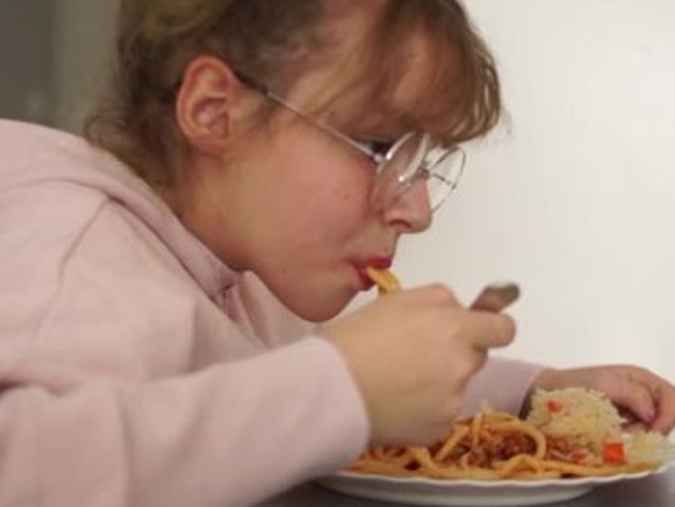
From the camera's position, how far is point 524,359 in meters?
1.10

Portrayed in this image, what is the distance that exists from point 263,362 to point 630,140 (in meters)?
0.60

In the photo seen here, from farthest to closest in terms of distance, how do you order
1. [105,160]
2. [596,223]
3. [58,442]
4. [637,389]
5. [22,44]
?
[22,44]
[596,223]
[637,389]
[105,160]
[58,442]

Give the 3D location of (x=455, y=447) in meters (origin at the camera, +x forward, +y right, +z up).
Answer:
(0.75, 0.07, -0.12)

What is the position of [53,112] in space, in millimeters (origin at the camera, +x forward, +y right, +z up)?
(2530, -590, 293)

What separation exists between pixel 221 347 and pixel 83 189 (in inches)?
5.9

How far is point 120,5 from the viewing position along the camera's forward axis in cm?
89

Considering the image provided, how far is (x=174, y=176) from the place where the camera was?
0.86 meters

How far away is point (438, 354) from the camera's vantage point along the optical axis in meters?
0.64

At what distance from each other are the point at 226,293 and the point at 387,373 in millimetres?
352

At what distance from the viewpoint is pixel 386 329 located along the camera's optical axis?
633mm

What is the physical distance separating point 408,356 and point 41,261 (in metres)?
0.19

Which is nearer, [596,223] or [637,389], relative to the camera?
[637,389]

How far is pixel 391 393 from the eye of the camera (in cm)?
62

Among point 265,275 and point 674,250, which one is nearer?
point 265,275

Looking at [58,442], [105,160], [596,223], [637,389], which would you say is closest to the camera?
[58,442]

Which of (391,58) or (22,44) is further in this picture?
(22,44)

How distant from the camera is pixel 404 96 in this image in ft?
2.62

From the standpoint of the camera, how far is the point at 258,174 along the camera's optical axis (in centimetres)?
81

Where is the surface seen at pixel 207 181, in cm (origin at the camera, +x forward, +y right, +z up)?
(84, -9, 5)

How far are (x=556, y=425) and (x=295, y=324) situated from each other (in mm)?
342

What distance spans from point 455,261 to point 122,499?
599 millimetres

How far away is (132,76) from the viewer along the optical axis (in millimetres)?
874
